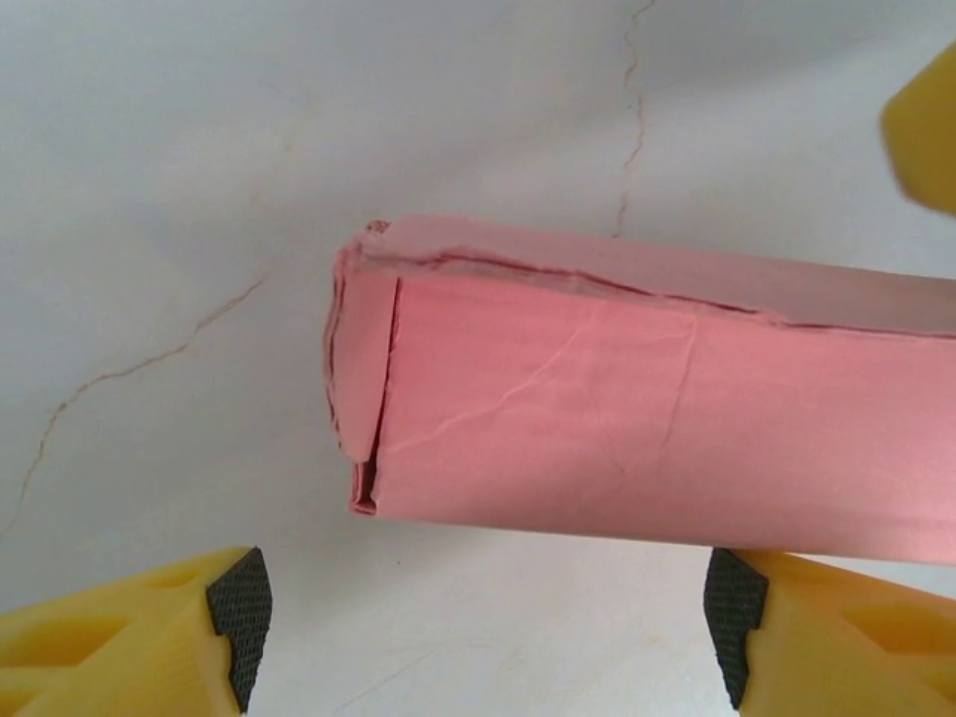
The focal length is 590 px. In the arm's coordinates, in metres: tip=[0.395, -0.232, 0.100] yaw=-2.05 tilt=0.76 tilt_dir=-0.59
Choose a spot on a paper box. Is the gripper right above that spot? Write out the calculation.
Paper box: pixel (643, 404)
Spot straight below the gripper: (460, 561)
Gap right in the image ≈ 0.016 m
Gap up in the image ≈ 0.022 m
Image right, in the arm's axes = (cos(yaw), sin(yaw)) = (cos(-2.05), sin(-2.05)) = (-0.461, -0.887)
Image up, in the arm's axes = (-sin(yaw), cos(yaw)) = (0.887, -0.461)
Move = gap right × image right + gap up × image up = 0.016 × (-0.461, -0.887) + 0.022 × (0.887, -0.461) = (0.012, -0.024) m
Target = tip + move = (0.395, -0.232) + (0.012, -0.024) = (0.407, -0.256) m
Distance to move = √(0.012² + (-0.024)²) = 0.027 m
Lined up (within 0.02 m)? 0.027 ≥ 0.02, so no
